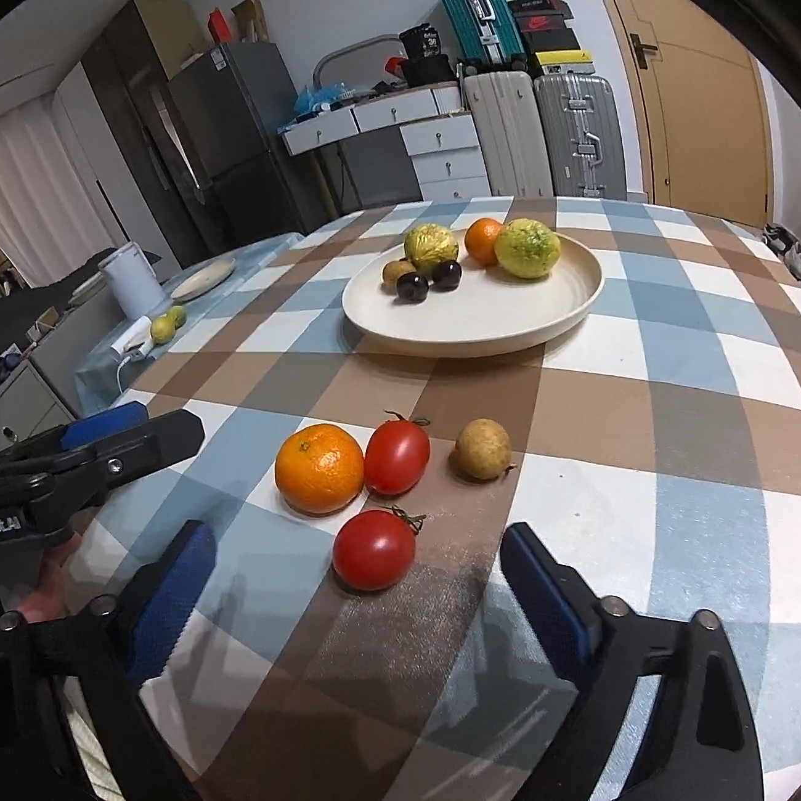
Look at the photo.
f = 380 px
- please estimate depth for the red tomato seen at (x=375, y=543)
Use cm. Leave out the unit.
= 12.9
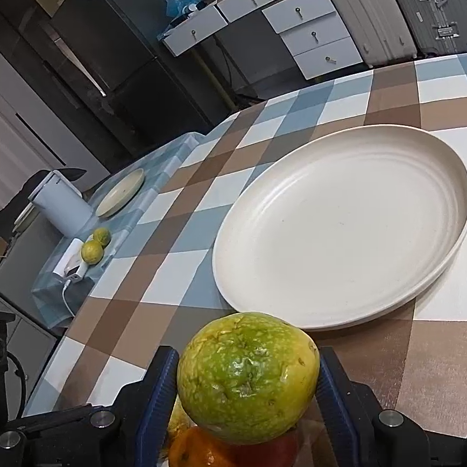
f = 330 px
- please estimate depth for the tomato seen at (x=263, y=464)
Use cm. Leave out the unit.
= 13.8
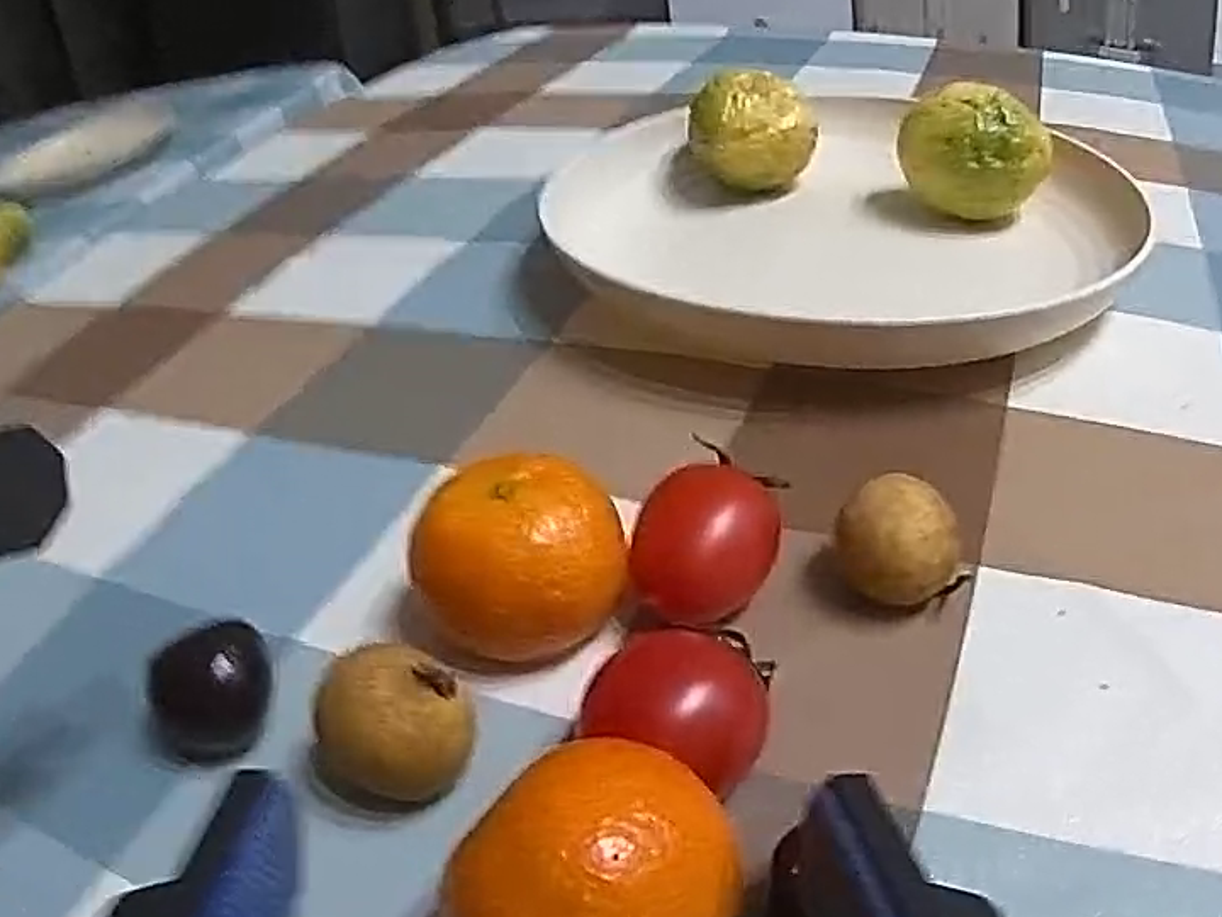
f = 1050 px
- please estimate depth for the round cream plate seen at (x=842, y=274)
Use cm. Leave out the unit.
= 30.8
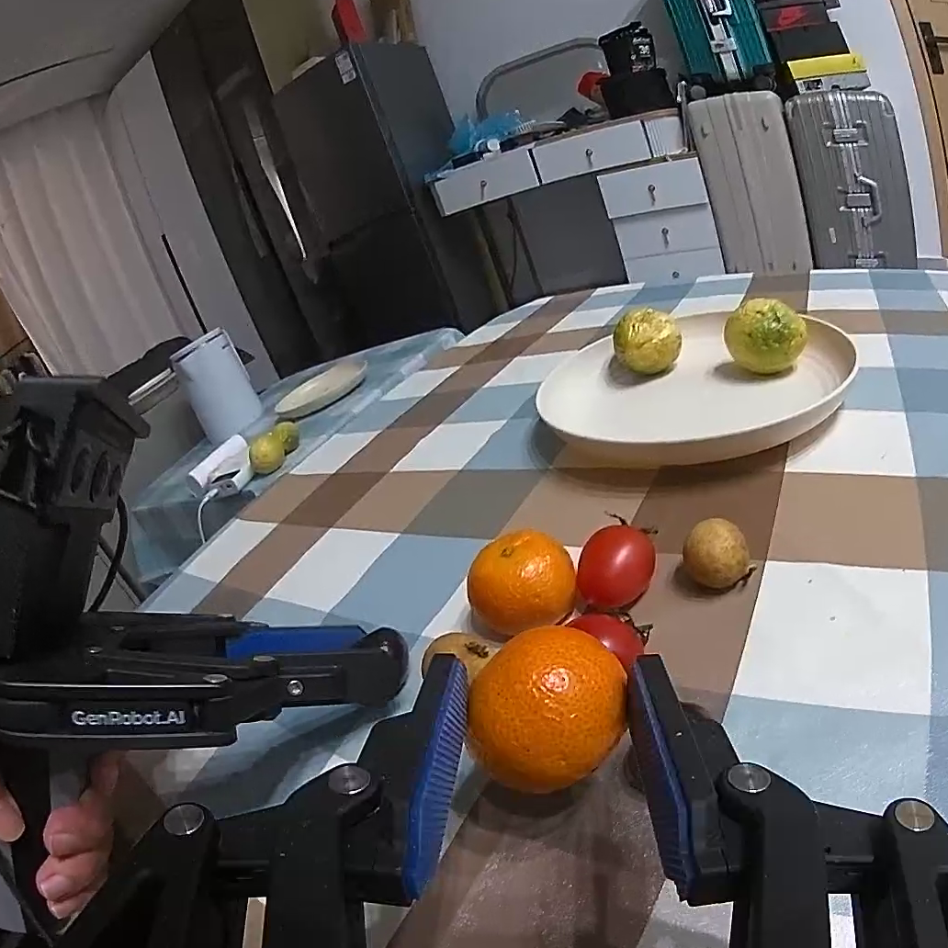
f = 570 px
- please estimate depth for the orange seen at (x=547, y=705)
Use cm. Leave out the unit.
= 11.1
